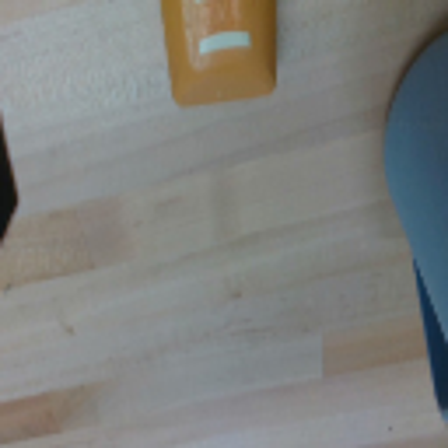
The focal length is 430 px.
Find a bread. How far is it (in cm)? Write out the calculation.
Pixel: (222, 50)
Edge pixels: (169, 52), (274, 52)
Size in pixels = 274 - 169 = 105 px
Actual size ≈ 4.0 cm
Distance from the camera = focal length * actual size / size in pixels = 430 * 4.0 / 105 = 16.4 cm
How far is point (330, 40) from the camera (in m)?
0.193
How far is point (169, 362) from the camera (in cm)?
28.5
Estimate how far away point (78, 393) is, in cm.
29.4
